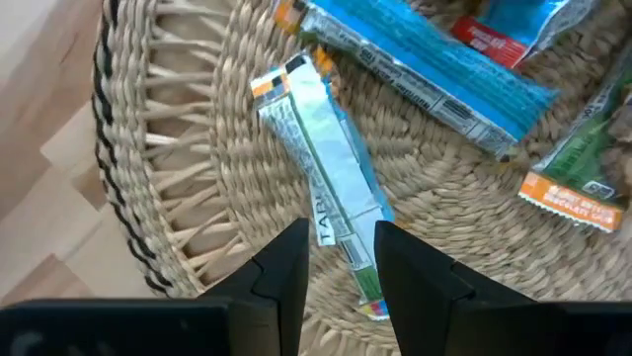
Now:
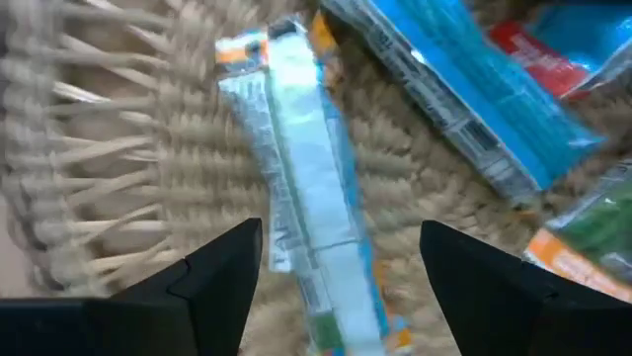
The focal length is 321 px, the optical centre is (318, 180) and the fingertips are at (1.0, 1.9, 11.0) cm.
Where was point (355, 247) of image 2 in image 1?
[379, 211]
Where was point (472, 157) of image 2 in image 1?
[455, 126]
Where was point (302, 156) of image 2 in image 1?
[326, 151]
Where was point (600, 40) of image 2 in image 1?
[531, 19]
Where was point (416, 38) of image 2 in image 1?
[391, 49]
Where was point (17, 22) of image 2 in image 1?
[117, 99]
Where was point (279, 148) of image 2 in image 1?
[310, 148]
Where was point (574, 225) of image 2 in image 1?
[554, 164]
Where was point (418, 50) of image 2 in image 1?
[395, 57]
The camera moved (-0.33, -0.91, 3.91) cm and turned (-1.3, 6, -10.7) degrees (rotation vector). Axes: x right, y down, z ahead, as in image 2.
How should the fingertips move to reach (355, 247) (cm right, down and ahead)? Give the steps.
Same point in image 1: (379, 211)
Lens distortion: small
With the camera's turn undone = (379, 211) rotated by (1.3, -6, 10.7) degrees = (339, 211)
Parallax in y = 211 - 247 = -36 px
Pixels from centre = 211 - 180 = 31 px
Depth = (focal length × move down - pixels from centre × move ahead) / parallax = (321 × (-0.91) - 31 × 3.91) / (-36) = (-292.11 - 121.21) / (-36) = -413.32 / (-36) = 11.5 cm
Right of the camera = (x - centre x) × depth / focal length = (355 - 318) × 11.5 / 321 = 1.3 cm
Down from the camera = (y - centre y) × depth / focal length = (247 - 180) × 11.5 / 321 = 2.4 cm
Offset = (right, down, depth) - fingertips = (1.3, 2.4, 11.5) - (1.0, 1.9, 11.0) = (0.3, 0.5, 0.5) cm
Would closing now pinch that exact spot? yes
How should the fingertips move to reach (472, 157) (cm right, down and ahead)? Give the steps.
Same point in image 1: (455, 126)
Lens distortion: small
With the camera's turn undone = (455, 126) rotated by (1.3, -6, 10.7) degrees = (425, 143)
Parallax in x = 425 - 472 = -47 px
Pixels from centre = 425 - 318 = 107 px
Depth = (focal length × move right - pixels from centre × move ahead) / parallax = (321 × (-0.33) - 107 × 3.91) / (-47) = (-105.93 - 418.37) / (-47) = -524.3 / (-47) = 11.2 cm
Right of the camera = (x - centre x) × depth / focal length = (472 - 318) × 11.2 / 321 = 5.4 cm
Down from the camera = (y - centre y) × depth / focal length = (157 - 180) × 11.2 / 321 = -0.8 cm
Offset = (right, down, depth) - fingertips = (5.4, -0.8, 11.2) - (1.0, 1.9, 11.0) = (4.4, -2.7, 0.2) cm
Would closing now pinch that exact spot? no
